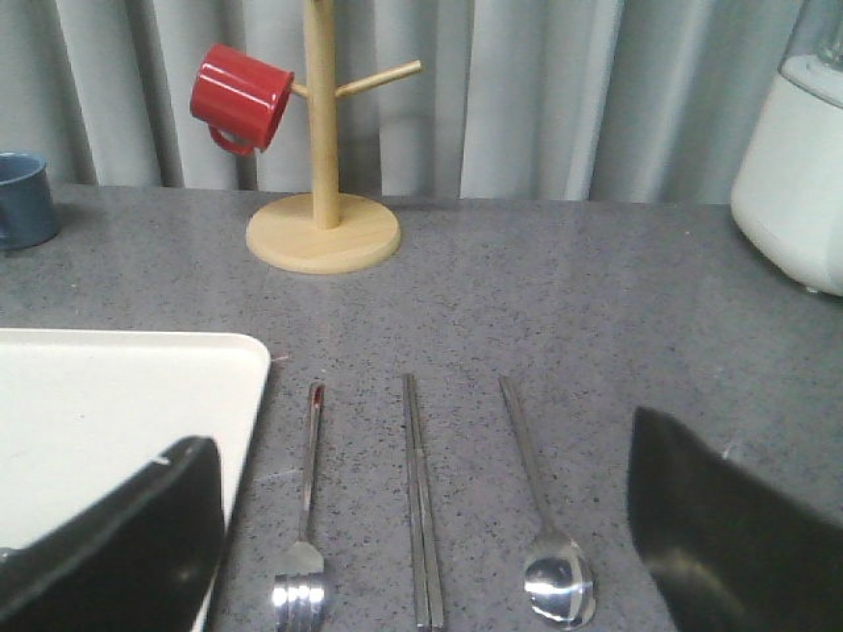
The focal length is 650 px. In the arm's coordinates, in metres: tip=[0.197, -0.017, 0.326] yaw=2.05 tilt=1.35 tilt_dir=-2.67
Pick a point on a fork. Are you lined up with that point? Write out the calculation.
Fork: pixel (306, 528)
Spot straight below the gripper: below the image
Gap right in the image ~ -0.066 m
Gap up in the image ~ 0.153 m
Image right, in the arm's axes = (cos(yaw), sin(yaw)) = (cos(2.05), sin(2.05)) = (-0.461, 0.887)
Image up, in the arm's axes = (-sin(yaw), cos(yaw)) = (-0.887, -0.461)
Move = gap right * image right + gap up * image up = -0.066 * (-0.461, 0.887) + 0.153 * (-0.887, -0.461) = (-0.105, -0.129) m
Target = tip + move = (0.197, -0.017) + (-0.105, -0.129) = (0.092, -0.146) m
Distance to move = sqrt((-0.105)**2 + (-0.129)**2) = 0.166 m
Lined up (within 0.02 m)? 0.166 >= 0.02, so no
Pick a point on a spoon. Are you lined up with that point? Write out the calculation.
Spoon: pixel (544, 511)
Spot straight below the gripper: below the image
Gap right in the image ~ 0.069 m
Gap up in the image ~ 0.169 m
Image right, in the arm's axes = (cos(yaw), sin(yaw)) = (cos(2.05), sin(2.05)) = (-0.461, 0.887)
Image up, in the arm's axes = (-sin(yaw), cos(yaw)) = (-0.887, -0.461)
Move = gap right * image right + gap up * image up = 0.069 * (-0.461, 0.887) + 0.169 * (-0.887, -0.461) = (-0.182, -0.017) m
Target = tip + move = (0.197, -0.017) + (-0.182, -0.017) = (0.015, -0.034) m
Distance to move = sqrt((-0.182)**2 + (-0.017)**2) = 0.183 m
Lined up (within 0.02 m)? 0.183 >= 0.02, so no
